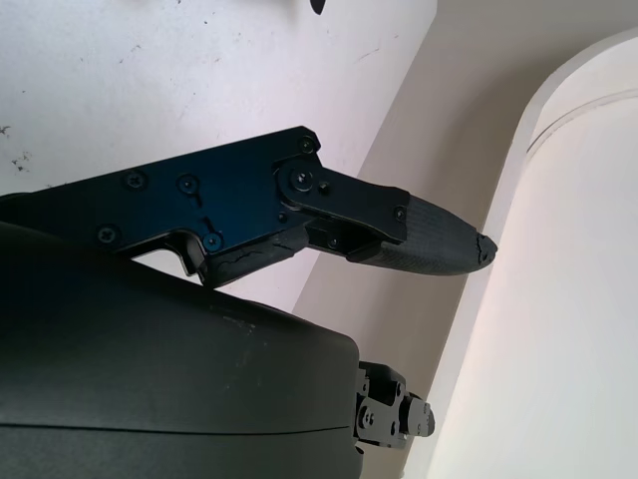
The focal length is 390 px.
Distance of the surface at (621, 417) from the lens?

784 millimeters

Which sits further from the lens, the surface at (259, 87) or the surface at (329, 104)?

the surface at (329, 104)

Estimate the camera's range to the surface at (495, 401).

859 millimeters

How far is the surface at (533, 212) from me, looking through this camera?

1048 millimeters

depth of the surface at (340, 281)

896 millimeters

Estimate the distance between the camera and the surface at (450, 164).

1152 millimeters

If I drew a straight line from the surface at (621, 417) to the surface at (495, 401), how long would it be?

234 millimeters

